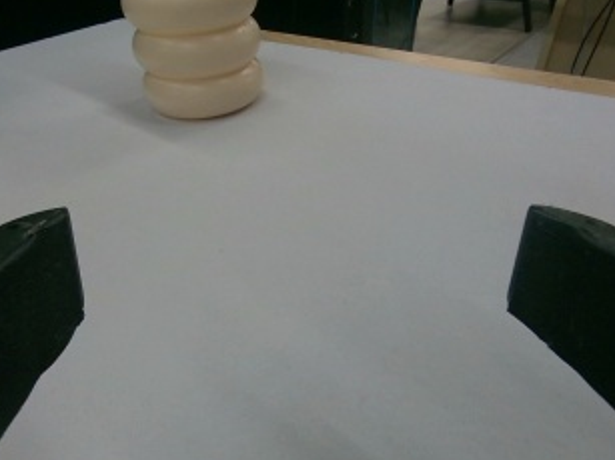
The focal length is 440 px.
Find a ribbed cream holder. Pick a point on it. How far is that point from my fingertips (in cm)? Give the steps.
Where the fingertips would meet: at (298, 255), depth ≈ 11.2 cm
Ribbed cream holder: at (195, 43), depth ≈ 31.3 cm
Ahead = object depth - fingertip depth = 31.3 - 11.2 = 20.1 cm
Right of the fingertips ≈ -5.8 cm
Down from the fingertips ≈ -14.1 cm
Total distance = sqrt(ahead^2 + right^2 + down^2) = sqrt(20.1^2 + (-5.8)^2 + (-14.1)^2) = 25.2 cm
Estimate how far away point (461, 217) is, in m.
0.227
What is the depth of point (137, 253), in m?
0.225
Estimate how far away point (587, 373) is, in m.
0.074
